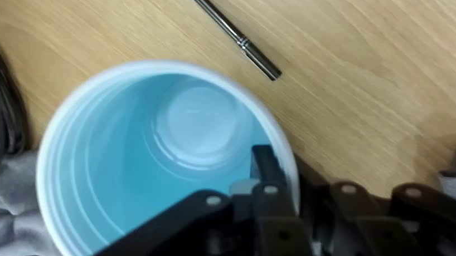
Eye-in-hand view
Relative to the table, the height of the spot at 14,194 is three centimetres.
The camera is forty centimetres above the table.
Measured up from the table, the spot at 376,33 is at zero centimetres.
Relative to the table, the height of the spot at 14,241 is four centimetres.
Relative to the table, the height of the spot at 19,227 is four centimetres.
